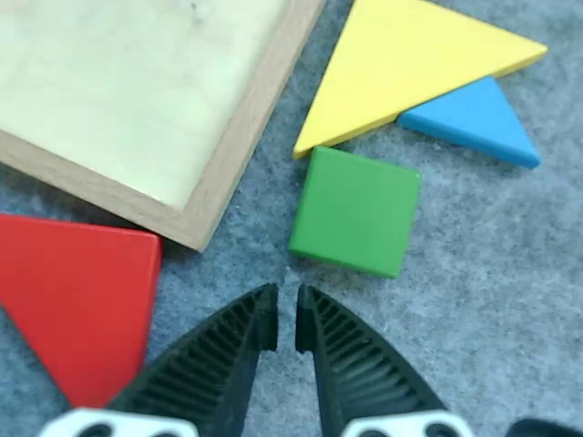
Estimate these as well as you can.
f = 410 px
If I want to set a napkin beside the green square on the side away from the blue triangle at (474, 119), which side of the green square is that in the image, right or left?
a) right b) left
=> b) left
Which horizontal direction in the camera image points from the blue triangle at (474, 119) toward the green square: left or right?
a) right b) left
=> b) left
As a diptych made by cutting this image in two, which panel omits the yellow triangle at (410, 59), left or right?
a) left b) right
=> a) left
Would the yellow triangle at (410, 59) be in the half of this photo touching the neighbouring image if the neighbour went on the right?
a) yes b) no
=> a) yes
